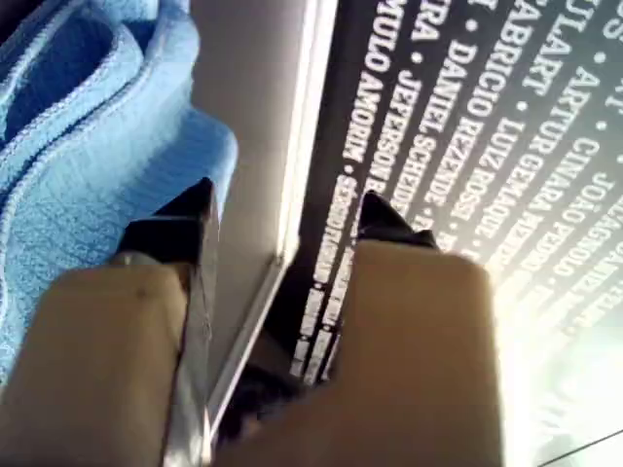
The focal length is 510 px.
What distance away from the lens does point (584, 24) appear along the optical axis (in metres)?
0.494

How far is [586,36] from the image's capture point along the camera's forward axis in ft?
1.647

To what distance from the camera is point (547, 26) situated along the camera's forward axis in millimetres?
508

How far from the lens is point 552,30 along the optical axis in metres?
0.508

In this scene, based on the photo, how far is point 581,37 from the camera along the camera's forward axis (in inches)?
19.85
